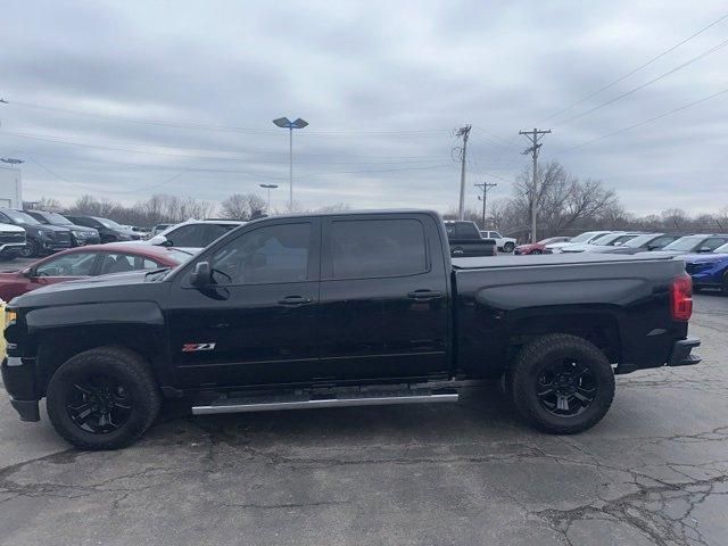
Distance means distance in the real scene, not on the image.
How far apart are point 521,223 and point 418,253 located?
70707mm

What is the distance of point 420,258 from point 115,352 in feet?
8.56

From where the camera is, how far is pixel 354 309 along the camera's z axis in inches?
186

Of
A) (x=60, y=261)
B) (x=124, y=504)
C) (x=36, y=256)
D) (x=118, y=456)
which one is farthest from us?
(x=36, y=256)

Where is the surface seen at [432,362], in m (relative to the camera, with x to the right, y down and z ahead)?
(0.58, 0.75, 4.85)

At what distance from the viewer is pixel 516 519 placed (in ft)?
11.7

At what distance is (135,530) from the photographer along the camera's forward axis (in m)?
3.50

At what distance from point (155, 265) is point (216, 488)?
473cm

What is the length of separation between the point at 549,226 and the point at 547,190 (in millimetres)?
6773

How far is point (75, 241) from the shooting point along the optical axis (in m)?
24.2

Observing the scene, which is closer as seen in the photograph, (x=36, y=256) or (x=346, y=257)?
(x=346, y=257)

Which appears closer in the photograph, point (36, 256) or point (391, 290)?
point (391, 290)

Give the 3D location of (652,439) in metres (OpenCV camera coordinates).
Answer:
(2.42, 1.40, 4.83)

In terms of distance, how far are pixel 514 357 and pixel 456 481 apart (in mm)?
1308

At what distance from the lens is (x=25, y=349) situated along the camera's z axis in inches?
186

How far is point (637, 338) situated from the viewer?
195 inches

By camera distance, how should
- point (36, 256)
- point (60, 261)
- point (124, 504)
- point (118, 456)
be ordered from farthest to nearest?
point (36, 256) → point (60, 261) → point (118, 456) → point (124, 504)

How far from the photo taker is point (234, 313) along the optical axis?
4676mm

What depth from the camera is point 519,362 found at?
485cm

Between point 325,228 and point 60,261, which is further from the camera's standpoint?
point 60,261

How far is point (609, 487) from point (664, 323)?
169 centimetres

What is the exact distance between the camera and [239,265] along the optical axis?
15.8ft

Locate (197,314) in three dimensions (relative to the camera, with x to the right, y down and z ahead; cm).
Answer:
(-135, 34, 468)
